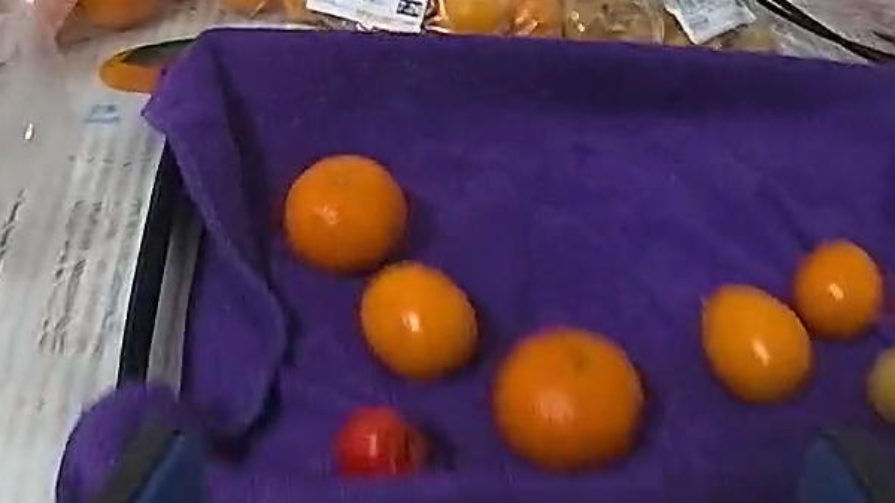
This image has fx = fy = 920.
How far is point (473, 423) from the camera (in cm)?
26.9
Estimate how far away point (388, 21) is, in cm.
41.6
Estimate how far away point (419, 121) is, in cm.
36.8
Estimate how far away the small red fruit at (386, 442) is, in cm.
24.7
